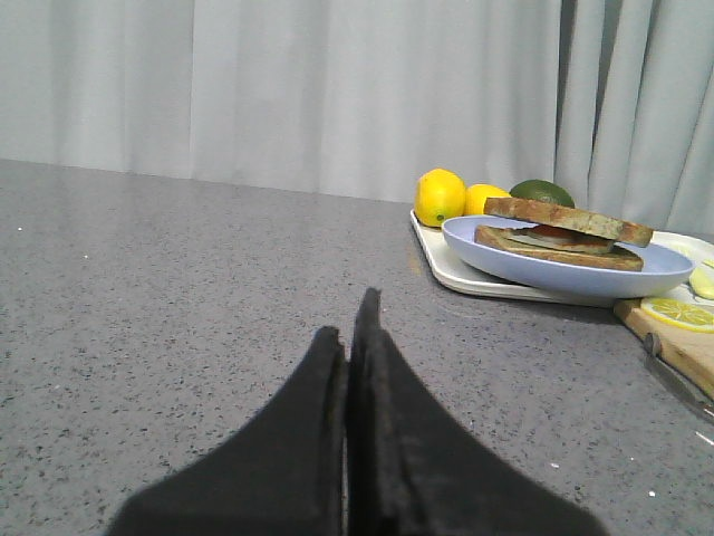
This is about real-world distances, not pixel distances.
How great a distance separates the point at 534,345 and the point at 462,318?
5.7cm

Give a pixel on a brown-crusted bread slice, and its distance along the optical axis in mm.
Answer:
(569, 219), 485 mm

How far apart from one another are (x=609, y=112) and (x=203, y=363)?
2.223 feet

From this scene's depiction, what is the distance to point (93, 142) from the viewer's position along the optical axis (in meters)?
0.767

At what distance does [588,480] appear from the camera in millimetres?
262

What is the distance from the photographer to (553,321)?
17.27 inches

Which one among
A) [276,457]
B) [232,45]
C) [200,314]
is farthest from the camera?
[232,45]

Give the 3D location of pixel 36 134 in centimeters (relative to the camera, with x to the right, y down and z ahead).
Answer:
(-44.6, -15.0, 76.4)

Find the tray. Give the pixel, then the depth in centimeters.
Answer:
(469, 276), 50.0 centimeters

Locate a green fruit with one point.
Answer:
(541, 193)

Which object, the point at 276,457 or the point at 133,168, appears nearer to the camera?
the point at 276,457

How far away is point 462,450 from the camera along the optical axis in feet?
0.241

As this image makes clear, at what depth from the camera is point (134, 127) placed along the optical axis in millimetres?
760

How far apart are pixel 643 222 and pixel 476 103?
314 mm

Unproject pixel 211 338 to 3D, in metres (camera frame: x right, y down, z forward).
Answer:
(-0.094, 0.061, 0.352)

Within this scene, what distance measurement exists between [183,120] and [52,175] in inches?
7.19

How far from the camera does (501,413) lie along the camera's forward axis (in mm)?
307

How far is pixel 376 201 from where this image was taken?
0.787 meters

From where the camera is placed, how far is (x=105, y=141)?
0.767 m

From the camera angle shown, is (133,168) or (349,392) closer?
(349,392)
